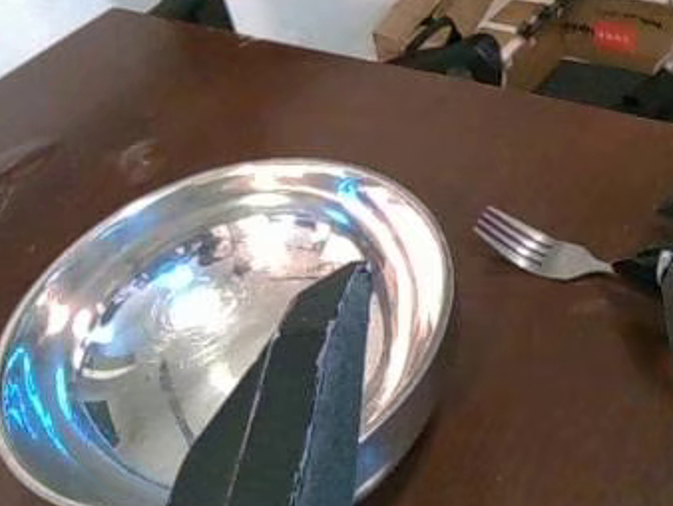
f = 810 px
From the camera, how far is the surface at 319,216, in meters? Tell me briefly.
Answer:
The camera sees the surface at 319,216 at a depth of 0.362 m.
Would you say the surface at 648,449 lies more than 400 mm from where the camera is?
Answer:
No
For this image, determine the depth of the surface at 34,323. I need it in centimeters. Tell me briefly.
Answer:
Measured from the camera, the surface at 34,323 is 34.4 cm away.
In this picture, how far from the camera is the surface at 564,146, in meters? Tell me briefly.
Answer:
Looking through the camera, the surface at 564,146 is about 0.431 m away.
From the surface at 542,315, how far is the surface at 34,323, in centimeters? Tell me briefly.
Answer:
distance from the surface at 542,315 to the surface at 34,323 is roughly 21.0 cm
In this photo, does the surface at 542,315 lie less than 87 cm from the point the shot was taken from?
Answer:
Yes
